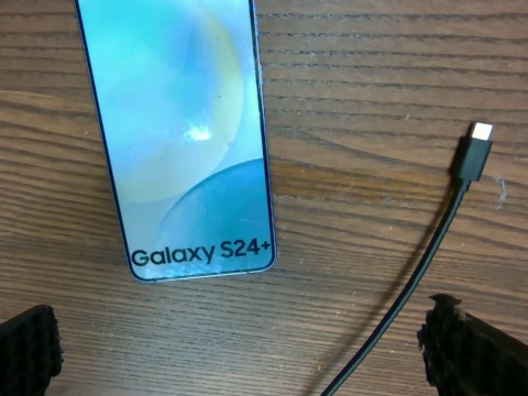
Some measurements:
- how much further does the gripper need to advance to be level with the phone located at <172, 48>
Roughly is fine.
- 0.09 meters
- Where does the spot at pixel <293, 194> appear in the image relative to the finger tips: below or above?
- above
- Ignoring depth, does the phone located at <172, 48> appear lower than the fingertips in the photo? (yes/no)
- no
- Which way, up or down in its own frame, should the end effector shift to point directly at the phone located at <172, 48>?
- up
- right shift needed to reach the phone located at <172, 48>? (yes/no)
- no
